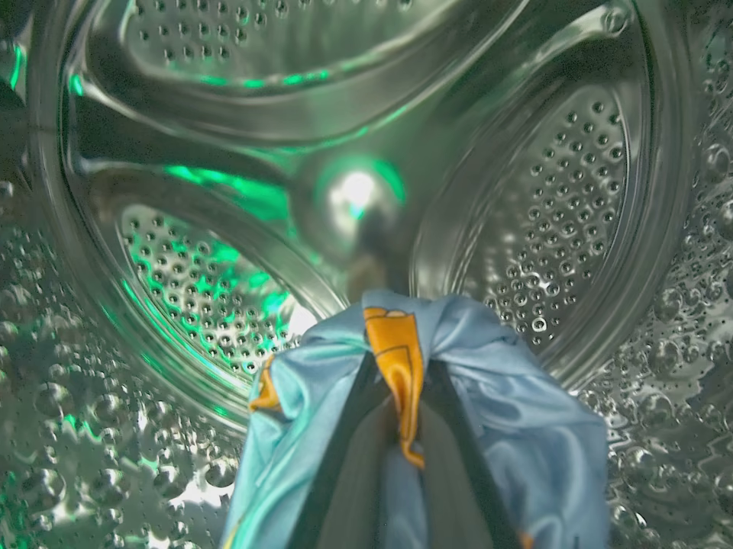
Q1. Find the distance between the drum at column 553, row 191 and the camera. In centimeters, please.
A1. 31.5 cm

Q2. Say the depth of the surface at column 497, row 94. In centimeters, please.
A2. 28.4 cm

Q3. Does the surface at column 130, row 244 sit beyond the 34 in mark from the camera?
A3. no

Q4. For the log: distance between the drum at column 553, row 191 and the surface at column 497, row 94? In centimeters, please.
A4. 9.5 cm

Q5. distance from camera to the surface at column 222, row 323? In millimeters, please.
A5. 393 mm

